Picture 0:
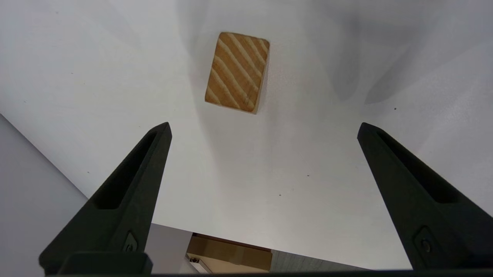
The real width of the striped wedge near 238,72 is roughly 2.6 cm.
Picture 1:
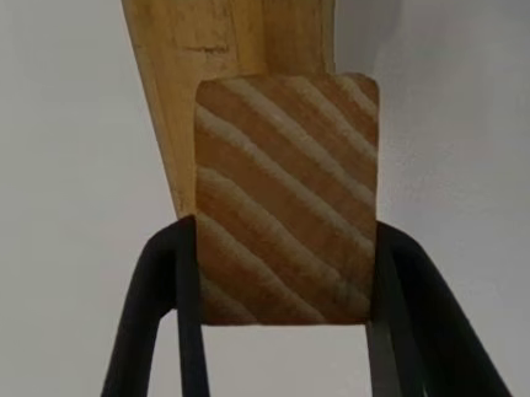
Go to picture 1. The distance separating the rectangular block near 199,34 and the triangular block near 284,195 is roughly 3.2 cm.
